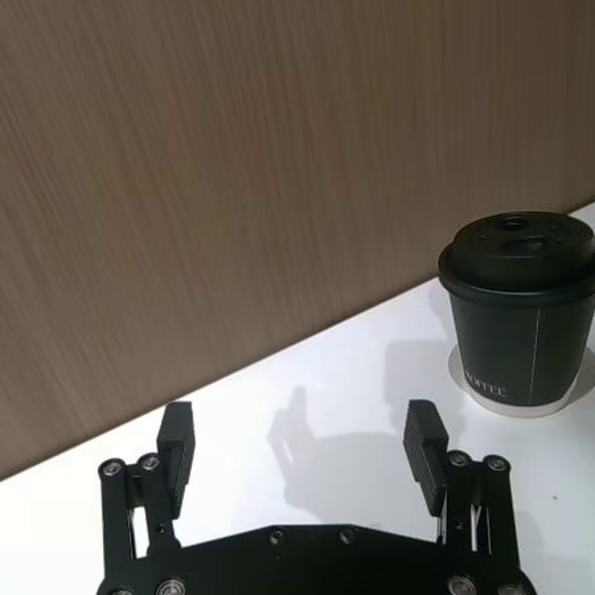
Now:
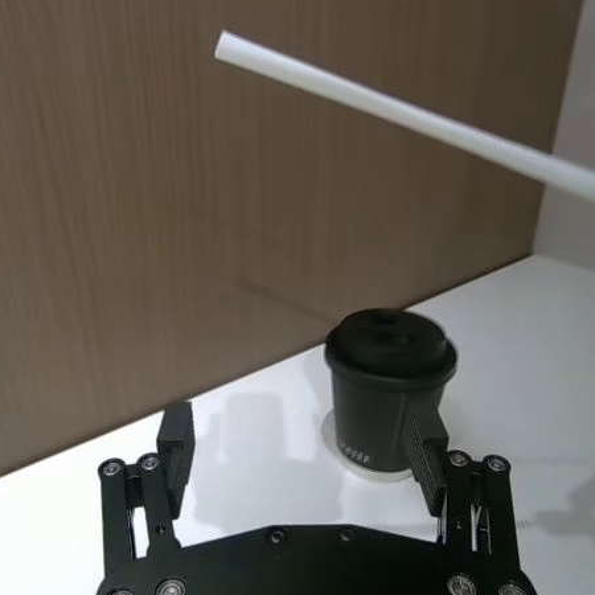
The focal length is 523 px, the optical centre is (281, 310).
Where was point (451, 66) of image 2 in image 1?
out of view
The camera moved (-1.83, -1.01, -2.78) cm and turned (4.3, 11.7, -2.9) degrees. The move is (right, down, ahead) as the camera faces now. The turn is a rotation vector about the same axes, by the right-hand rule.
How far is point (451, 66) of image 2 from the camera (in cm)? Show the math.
In image 1: out of view, so can't triangulate
Depth ≈ 49.5 cm
